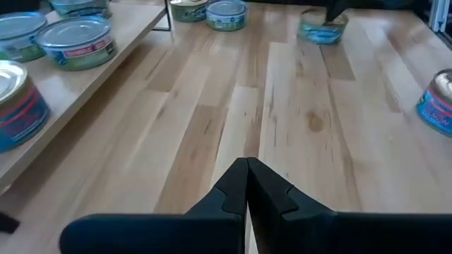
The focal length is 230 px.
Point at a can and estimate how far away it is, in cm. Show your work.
Pixel: (24, 109)
Edge pixels: (24, 66), (24, 142)
Size in the image = 142 - 66 = 76 px
Actual size ≈ 6.9 cm
Distance = focal length × actual size / size in the image = 230 × 6.9 / 76 = 20.9 cm
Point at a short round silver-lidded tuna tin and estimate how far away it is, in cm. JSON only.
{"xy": [75, 41], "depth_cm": 26.5}
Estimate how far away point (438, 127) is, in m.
0.265
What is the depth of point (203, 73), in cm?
35.2
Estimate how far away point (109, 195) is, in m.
0.215
